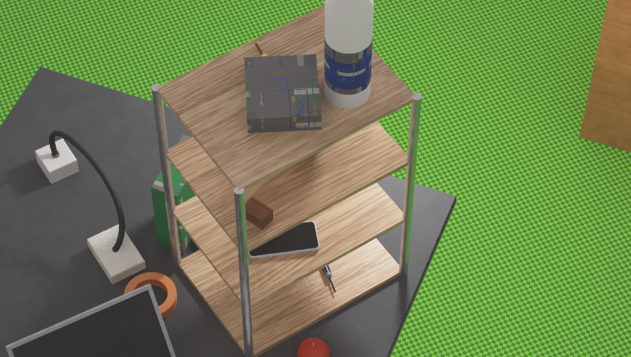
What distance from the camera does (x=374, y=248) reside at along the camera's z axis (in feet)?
11.724

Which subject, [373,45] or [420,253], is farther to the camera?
[373,45]

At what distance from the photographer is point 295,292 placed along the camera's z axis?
3.503 metres

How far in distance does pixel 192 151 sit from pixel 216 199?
0.131 meters

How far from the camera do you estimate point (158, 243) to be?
3.586 metres

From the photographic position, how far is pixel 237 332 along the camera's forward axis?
3442 millimetres

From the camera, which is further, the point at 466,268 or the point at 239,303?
the point at 466,268

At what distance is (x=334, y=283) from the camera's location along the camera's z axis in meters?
3.517

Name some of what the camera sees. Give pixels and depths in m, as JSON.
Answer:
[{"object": "phone", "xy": [289, 242], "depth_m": 3.335}]

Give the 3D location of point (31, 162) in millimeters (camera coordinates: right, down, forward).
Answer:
(-655, -37, 3735)

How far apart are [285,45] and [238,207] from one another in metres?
0.373

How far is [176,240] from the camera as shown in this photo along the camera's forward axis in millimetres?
3475

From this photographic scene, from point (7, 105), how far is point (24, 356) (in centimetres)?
183.2

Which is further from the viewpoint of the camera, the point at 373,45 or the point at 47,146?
the point at 373,45

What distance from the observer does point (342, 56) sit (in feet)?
9.639

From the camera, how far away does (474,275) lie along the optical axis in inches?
180.00

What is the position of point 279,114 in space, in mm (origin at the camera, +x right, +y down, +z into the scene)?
(-67, -118, 2989)

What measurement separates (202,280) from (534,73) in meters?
1.855
